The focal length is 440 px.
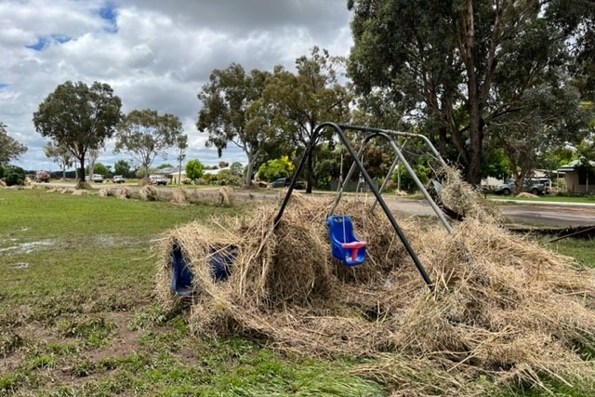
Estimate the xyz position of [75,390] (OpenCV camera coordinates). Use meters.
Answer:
(-1.49, 1.30, 2.99)

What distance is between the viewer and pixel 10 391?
2.99 m

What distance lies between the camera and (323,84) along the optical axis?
3070 cm

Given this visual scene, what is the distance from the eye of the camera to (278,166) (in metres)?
49.4

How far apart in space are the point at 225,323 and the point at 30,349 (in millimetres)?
1624

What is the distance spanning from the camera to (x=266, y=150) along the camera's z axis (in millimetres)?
38000

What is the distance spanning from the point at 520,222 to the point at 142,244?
10994 millimetres

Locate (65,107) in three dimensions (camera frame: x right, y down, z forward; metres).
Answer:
(-19.71, -7.74, 37.78)

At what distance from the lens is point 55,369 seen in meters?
3.36

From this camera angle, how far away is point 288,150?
3566 centimetres

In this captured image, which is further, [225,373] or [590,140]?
[590,140]

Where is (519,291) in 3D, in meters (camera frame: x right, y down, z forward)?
(1.97, 0.83, 3.95)

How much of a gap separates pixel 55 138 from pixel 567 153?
43.6 m

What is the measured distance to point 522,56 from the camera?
45.0ft

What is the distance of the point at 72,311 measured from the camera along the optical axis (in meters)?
4.79

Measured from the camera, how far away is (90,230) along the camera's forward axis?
11.8m

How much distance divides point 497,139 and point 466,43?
602 cm

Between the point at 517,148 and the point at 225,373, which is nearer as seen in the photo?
the point at 225,373

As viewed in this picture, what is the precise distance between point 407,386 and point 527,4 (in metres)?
14.1

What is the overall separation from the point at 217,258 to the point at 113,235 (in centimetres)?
714

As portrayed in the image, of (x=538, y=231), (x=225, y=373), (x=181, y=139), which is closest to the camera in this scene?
(x=225, y=373)

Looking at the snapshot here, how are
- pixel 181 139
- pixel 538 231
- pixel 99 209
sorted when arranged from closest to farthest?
pixel 538 231, pixel 99 209, pixel 181 139
